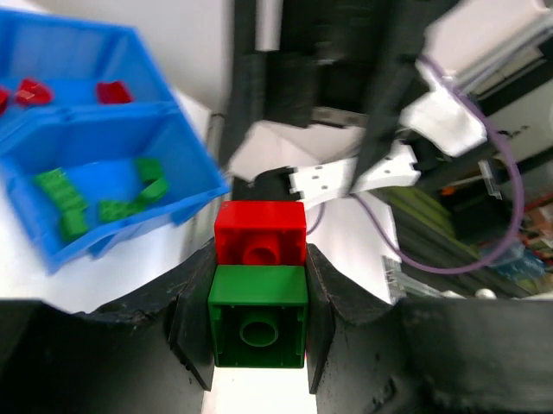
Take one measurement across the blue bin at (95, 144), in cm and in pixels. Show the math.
Actual span ≈ 24.4 cm
Edge pixels: (14, 207), (194, 133)
Span in the image = √((194 - 14)² + (207 - 133)²) = 195 px
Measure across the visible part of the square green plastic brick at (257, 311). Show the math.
Actual span ≈ 3.5 cm
Edge pixels: (257, 367), (258, 266)
Span in the image = √((258 - 257)² + (367 - 266)²) = 101 px
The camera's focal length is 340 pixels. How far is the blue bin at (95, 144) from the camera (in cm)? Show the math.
Distance = focal length · actual span / span in the image = 340 · 24.4 / 195 = 42.5 cm
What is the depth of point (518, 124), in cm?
334.0
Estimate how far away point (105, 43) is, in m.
0.51
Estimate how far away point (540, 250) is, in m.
4.12
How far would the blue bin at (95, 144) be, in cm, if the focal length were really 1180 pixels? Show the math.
Distance = focal length · actual span / span in the image = 1180 · 24.4 / 195 = 147.7 cm
